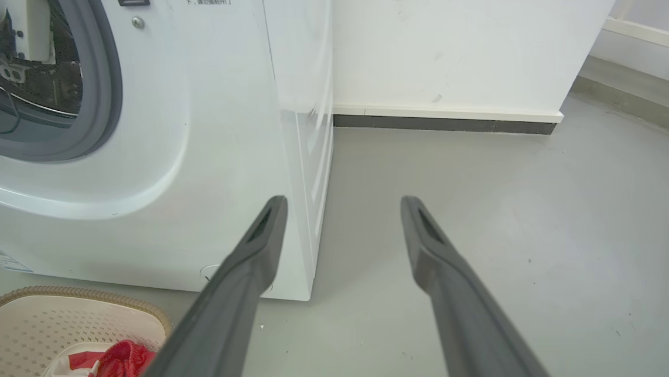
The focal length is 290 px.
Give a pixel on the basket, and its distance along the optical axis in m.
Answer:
(30,325), 0.409 m

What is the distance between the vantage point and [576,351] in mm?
452

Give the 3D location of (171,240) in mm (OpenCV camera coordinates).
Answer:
(-221, 71, 391)

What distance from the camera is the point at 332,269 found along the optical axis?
574mm

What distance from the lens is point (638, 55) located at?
1.067 m

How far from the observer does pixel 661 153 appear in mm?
813

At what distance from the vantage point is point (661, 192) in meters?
0.702

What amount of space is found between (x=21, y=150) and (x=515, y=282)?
778 millimetres

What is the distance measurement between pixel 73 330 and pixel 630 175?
1.296 metres

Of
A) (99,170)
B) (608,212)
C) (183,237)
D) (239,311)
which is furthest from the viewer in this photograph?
(608,212)

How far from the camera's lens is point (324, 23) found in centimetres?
51.0

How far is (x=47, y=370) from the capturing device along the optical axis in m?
0.432

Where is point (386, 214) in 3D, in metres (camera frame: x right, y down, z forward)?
(0.121, 0.060, 0.673)

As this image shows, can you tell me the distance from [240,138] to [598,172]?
95.0 centimetres

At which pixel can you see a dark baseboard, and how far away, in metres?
(441, 124), 0.884 metres

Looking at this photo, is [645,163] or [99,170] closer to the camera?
[99,170]

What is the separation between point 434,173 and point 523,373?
0.756 meters

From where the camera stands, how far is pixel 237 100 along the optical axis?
231 mm

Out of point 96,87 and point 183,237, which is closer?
point 96,87
